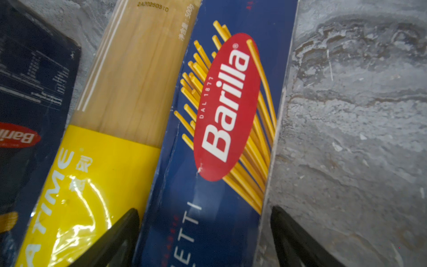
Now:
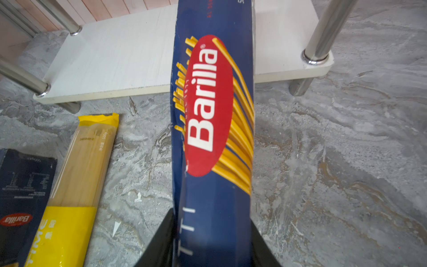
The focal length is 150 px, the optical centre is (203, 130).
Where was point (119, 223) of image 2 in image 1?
hidden
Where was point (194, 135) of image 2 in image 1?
moved
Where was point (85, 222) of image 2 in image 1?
[149, 176]
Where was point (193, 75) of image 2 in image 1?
moved
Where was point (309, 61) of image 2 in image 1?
out of view
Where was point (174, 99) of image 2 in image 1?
moved
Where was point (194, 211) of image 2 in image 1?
moved
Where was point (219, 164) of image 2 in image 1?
moved
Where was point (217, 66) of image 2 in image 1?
moved
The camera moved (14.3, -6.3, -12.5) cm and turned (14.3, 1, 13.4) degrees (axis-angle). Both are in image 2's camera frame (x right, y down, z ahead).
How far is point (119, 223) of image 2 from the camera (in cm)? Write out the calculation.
Match in image 1: hidden, so can't triangulate
Estimated depth ≈ 22.4 cm
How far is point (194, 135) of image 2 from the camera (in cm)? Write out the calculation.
Match in image 1: it moved, so can't triangulate
Estimated depth ≈ 7.7 cm
